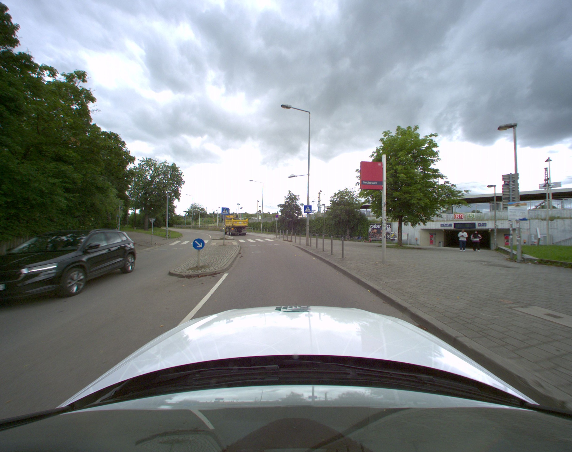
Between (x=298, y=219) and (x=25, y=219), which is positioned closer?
(x=25, y=219)

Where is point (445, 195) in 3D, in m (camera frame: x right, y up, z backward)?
(12.49, 2.33, -17.22)

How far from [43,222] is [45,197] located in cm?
231

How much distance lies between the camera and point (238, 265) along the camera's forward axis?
8.55 m

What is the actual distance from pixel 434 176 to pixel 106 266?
24.0 meters

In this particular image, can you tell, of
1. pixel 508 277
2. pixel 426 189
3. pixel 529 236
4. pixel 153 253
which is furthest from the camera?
pixel 529 236

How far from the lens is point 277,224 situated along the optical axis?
50245mm

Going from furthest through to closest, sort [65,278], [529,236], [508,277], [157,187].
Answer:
[157,187] → [529,236] → [508,277] → [65,278]

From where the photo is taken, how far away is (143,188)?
40235 millimetres

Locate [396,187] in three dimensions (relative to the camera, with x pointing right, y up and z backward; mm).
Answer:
(8850, 3038, -17736)

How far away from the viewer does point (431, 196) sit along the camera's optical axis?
16.7 meters

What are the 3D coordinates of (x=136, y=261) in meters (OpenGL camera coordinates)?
(-5.99, -1.41, -8.37)

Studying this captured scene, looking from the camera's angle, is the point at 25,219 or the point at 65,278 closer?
the point at 65,278

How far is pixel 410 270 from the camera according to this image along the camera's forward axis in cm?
646

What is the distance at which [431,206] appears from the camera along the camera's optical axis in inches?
674

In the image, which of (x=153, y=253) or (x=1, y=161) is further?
(x=153, y=253)

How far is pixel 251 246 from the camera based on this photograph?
1708 centimetres

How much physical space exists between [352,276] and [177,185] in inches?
1782

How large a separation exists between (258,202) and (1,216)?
4974 centimetres

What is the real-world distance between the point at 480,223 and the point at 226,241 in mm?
30775

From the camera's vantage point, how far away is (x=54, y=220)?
10606 millimetres

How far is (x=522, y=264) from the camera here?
325 inches

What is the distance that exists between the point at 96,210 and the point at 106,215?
654mm
